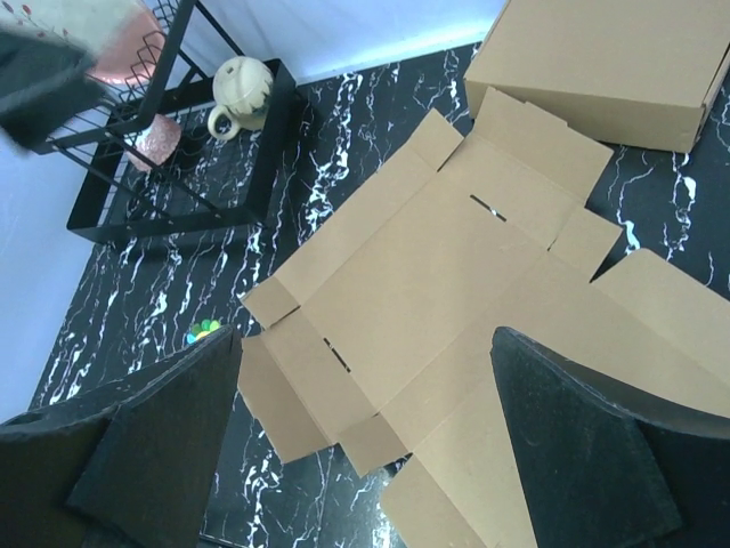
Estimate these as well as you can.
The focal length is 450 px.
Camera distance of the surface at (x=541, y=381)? about 10.6 centimeters
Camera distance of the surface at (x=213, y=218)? about 66.2 centimeters
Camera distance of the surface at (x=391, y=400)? about 49.2 centimeters
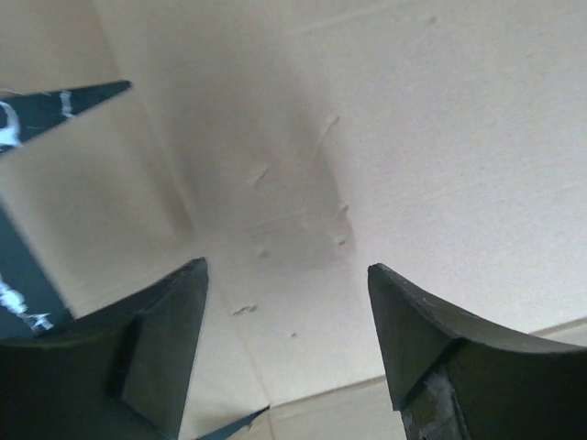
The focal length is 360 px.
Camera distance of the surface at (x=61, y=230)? about 15.7 centimeters
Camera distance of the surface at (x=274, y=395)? about 20.4 centimeters
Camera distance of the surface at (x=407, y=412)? about 10.4 centimeters
